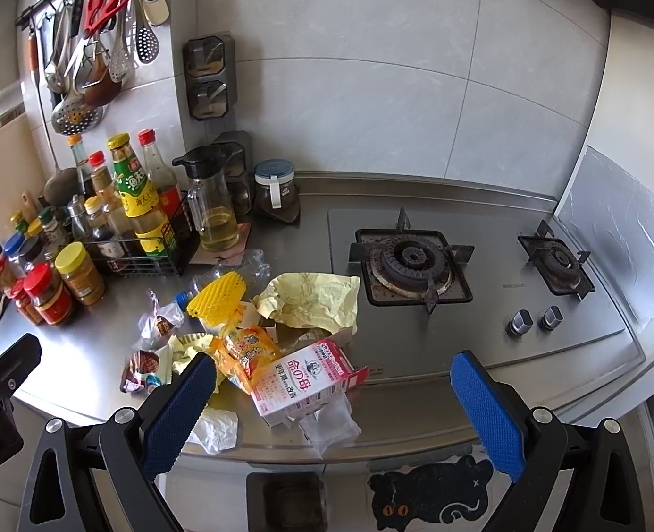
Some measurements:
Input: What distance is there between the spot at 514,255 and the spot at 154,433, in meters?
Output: About 0.684 meters.
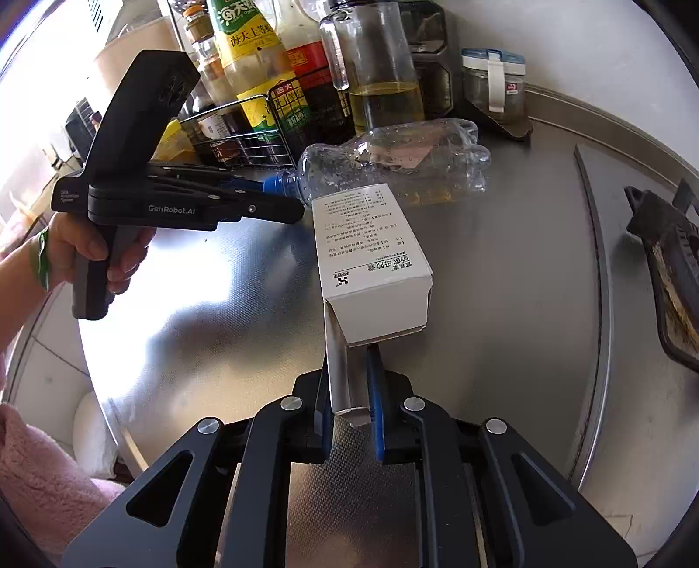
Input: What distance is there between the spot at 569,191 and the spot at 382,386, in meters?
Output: About 0.241 meters.
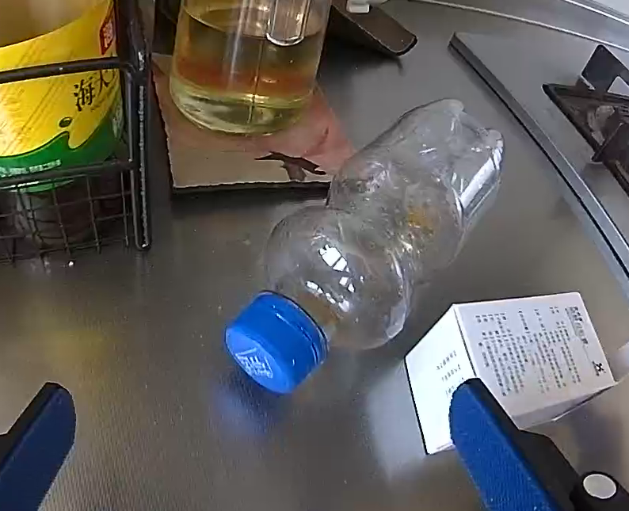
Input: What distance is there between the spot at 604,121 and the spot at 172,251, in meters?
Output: About 0.379 meters.
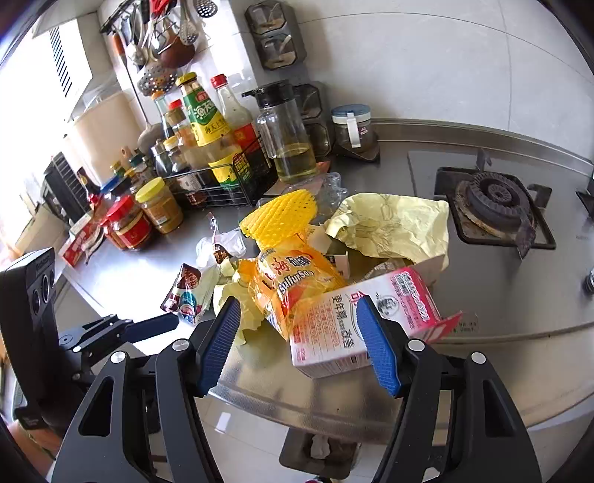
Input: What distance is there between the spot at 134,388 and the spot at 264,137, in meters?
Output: About 0.376 meters.
